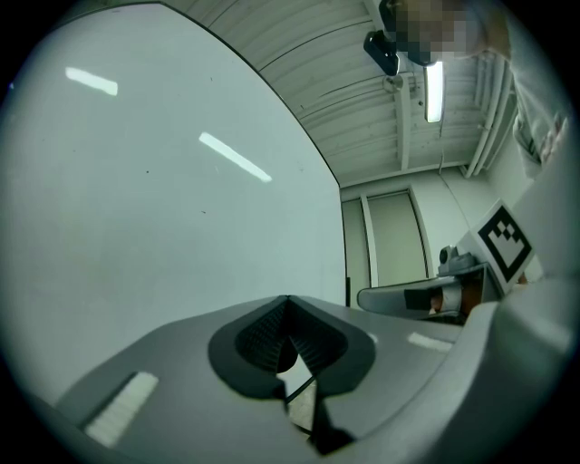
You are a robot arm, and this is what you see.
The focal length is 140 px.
Point to any board, then give the depth in mm.
(x=163, y=208), 111 mm
Estimate the camera's range to pixel (x=329, y=285). In mm, please. Number only.
410
For pixel (x=362, y=194) and pixel (x=173, y=301), whose distance to the camera is larger?
pixel (x=362, y=194)
